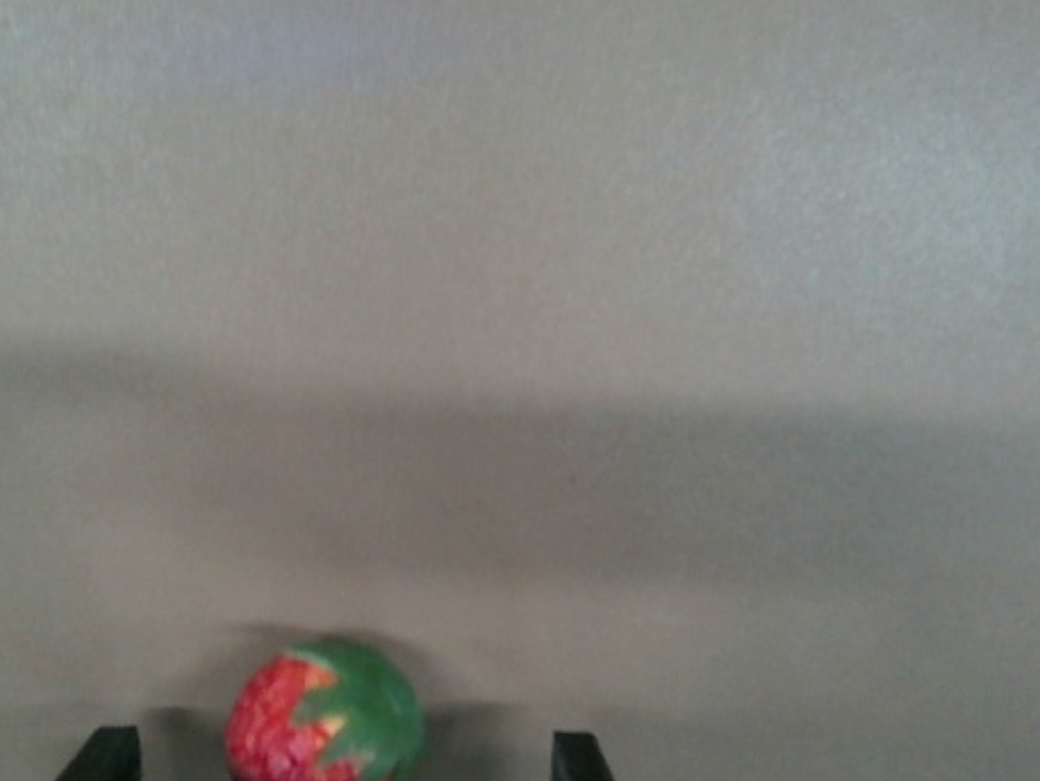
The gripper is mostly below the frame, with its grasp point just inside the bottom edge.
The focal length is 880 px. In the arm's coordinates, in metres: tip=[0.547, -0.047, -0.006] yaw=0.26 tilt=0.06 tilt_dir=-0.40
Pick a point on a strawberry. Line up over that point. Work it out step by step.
Strawberry: at (326, 725)
Spot straight below the gripper: (352, 766)
Error right in the image ≈ -0.003 m
Error up in the image ≈ 0.018 m
Image right, in the arm's axes = (cos(yaw), sin(yaw)) = (cos(0.26), sin(0.26)) = (0.966, 0.257)
Image up, in the arm's axes = (-sin(yaw), cos(yaw)) = (-0.257, 0.966)
Move = error right × image right + error up × image up = -0.003 × (0.966, 0.257) + 0.018 × (-0.257, 0.966) = (-0.008, 0.017) m
Target = tip + move = (0.547, -0.047) + (-0.008, 0.017) = (0.539, -0.030) m
Distance to move = √((-0.008)² + 0.017²) = 0.019 m
Already lined up (within 0.02 m)? 0.019 < 0.02, so yes
